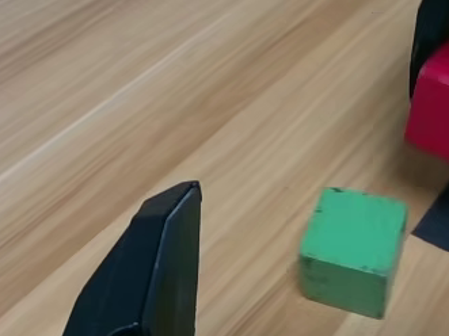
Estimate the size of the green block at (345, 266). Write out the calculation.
Actual size: about 5.4 cm
Endpoints: (336, 306), (364, 193)
Apparent size = sqrt((364 - 336)^2 + (306 - 193)^2) = 116 px
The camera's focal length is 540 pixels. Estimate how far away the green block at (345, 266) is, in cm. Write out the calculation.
Distance from the camera = focal length * actual size / apparent size = 540 * 5.4 / 116 = 25.1 cm
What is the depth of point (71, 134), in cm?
34.7
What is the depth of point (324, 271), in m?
0.234
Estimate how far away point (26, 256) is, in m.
0.290
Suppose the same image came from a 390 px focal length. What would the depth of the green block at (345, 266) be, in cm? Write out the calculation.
Distance from the camera = focal length * actual size / apparent size = 390 * 5.4 / 116 = 18.2 cm
